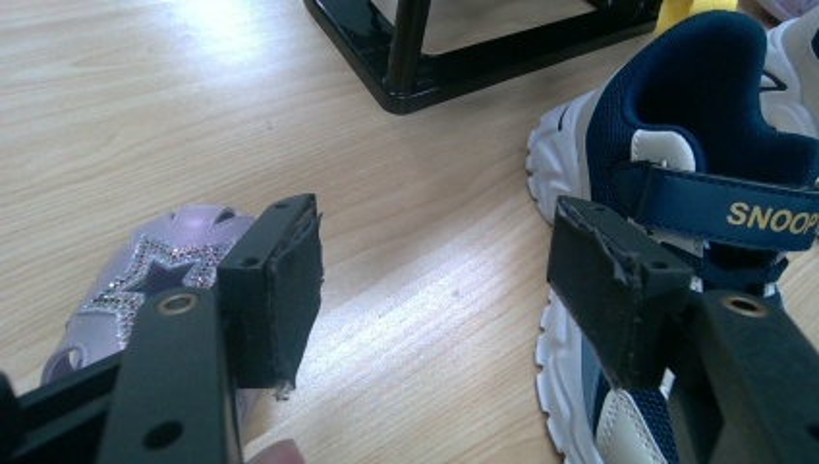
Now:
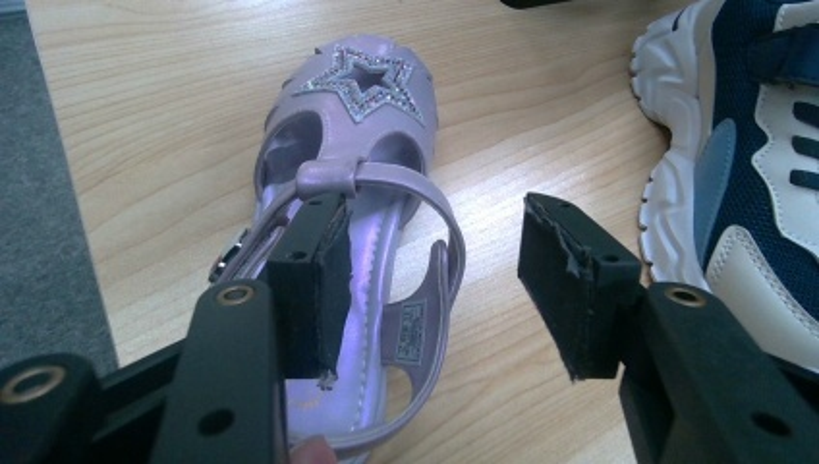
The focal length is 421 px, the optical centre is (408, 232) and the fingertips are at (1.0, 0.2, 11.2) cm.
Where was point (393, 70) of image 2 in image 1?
[199, 265]
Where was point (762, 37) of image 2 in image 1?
[622, 164]
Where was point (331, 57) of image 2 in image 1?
[132, 254]
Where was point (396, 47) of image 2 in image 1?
[222, 218]
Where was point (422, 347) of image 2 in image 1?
out of view
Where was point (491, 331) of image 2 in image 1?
out of view
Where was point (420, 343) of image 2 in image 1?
out of view
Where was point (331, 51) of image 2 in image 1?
[136, 243]
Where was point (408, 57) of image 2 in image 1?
[229, 234]
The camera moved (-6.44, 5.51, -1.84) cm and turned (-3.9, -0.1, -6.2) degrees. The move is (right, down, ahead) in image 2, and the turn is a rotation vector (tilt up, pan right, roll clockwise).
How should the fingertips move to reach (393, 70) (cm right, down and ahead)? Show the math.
Same point in image 1: (199, 265)
Lens distortion: small
With the camera's turn undone = (199, 265) rotated by (3.9, 0.1, 6.2) degrees = (199, 214)
Parallax in x = 199 - 393 = -194 px
Pixels from centre = 199 - 408 = -209 px
Depth = (focal length * move right - pixels from centre * move ahead) / parallax = (421 * (-6.44) - (-209) * (-1.84)) / (-194) = (-2711.24 - 384.56) / (-194) = -3095.8 / (-194) = 16.0 cm
Right of the camera = (x - centre x) * depth / focal length = (393 - 408) * 16.0 / 421 = -0.6 cm
Down from the camera = (y - centre y) * depth / focal length = (70 - 232) * 16.0 / 421 = -6.2 cm
From the fingertips = (right, down, depth) - fingertips = (-0.6, -6.2, 16.0) - (1.0, 0.2, 11.2) = (-1.6, -6.4, 4.8) cm
Between the fingers? no
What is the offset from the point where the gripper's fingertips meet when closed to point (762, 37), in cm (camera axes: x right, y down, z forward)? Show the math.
Same point in image 1: (622, 164)
Lens distortion: small
With the camera's turn undone = (622, 164) rotated by (3.9, 0.1, 6.2) degrees = (633, 158)
Parallax in x = 633 - 762 = -129 px
Pixels from centre = 633 - 408 = 225 px
Depth = (focal length * move right - pixels from centre * move ahead) / parallax = (421 * (-6.44) - 225 * (-1.84)) / (-129) = (-2711.24 - (-414)) / (-129) = -2297.24 / (-129) = 17.8 cm
Right of the camera = (x - centre x) * depth / focal length = (762 - 408) * 17.8 / 421 = 15.0 cm
Down from the camera = (y - centre y) * depth / focal length = (37 - 232) * 17.8 / 421 = -8.2 cm
From the fingertips = (right, down, depth) - fingertips = (15.0, -8.2, 17.8) - (1.0, 0.2, 11.2) = (14.0, -8.4, 6.6) cm
Between the fingers? no
